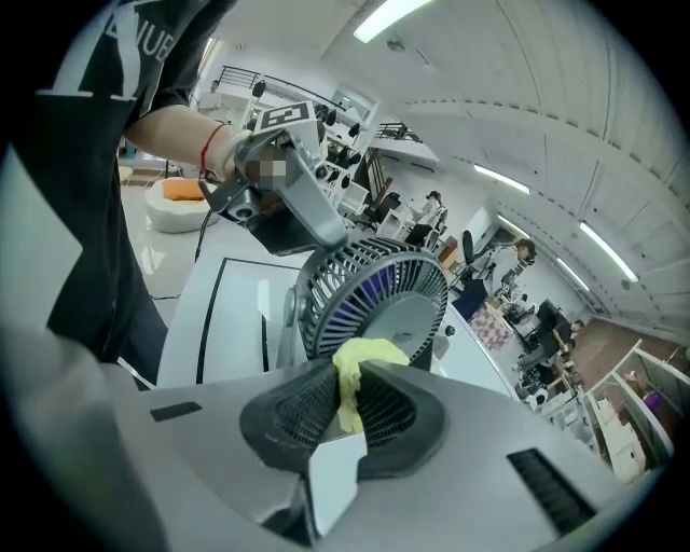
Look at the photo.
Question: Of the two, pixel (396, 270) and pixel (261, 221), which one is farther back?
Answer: pixel (261, 221)

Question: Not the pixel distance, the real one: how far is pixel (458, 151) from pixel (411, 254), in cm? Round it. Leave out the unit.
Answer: 482

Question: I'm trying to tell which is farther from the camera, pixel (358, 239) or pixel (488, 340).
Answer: pixel (488, 340)

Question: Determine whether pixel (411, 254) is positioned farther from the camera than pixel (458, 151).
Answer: no

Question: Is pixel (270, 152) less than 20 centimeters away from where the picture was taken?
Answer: yes

